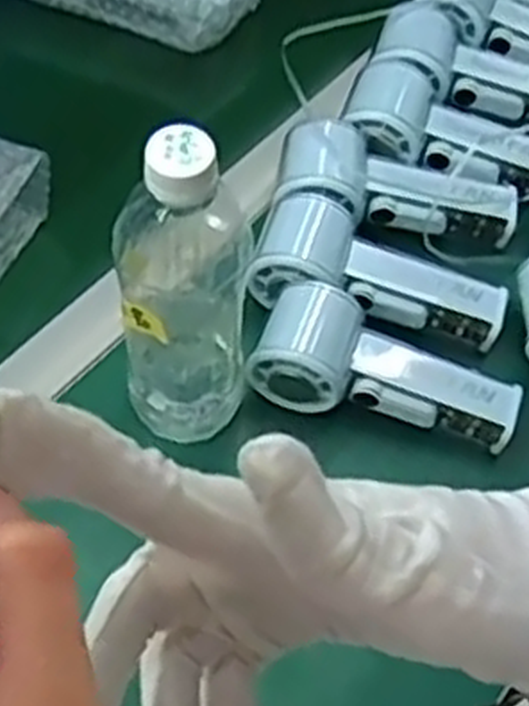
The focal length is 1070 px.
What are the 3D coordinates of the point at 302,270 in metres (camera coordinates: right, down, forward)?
(0.023, -0.048, 0.629)

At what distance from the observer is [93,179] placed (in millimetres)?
866

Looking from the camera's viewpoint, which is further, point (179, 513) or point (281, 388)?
point (281, 388)

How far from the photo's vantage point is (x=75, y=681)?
0.689ft

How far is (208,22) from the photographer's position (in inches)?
29.73

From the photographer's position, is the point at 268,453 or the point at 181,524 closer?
the point at 268,453

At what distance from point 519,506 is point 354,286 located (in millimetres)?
378

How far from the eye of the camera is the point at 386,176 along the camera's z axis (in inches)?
26.94

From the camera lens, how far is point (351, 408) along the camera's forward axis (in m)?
0.62

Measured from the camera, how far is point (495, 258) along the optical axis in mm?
696

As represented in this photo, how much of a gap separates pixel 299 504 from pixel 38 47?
680mm

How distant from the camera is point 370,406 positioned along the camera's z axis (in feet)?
2.03

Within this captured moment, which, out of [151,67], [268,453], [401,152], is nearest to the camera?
[268,453]

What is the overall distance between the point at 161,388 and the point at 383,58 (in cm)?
29.3

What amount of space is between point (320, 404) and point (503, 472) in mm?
139

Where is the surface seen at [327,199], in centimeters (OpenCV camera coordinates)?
(3.9, -9.4, 65.4)

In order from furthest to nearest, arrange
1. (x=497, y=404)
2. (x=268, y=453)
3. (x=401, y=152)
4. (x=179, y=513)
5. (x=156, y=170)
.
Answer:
(x=401, y=152) > (x=497, y=404) > (x=156, y=170) > (x=179, y=513) > (x=268, y=453)

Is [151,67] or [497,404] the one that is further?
[151,67]

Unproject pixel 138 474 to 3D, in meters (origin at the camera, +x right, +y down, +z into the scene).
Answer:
(-0.028, 0.027, 0.237)

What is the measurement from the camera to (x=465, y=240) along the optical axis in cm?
70.6

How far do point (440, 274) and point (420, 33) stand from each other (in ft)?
0.60

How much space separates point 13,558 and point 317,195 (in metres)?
0.47

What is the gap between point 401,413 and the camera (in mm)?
617
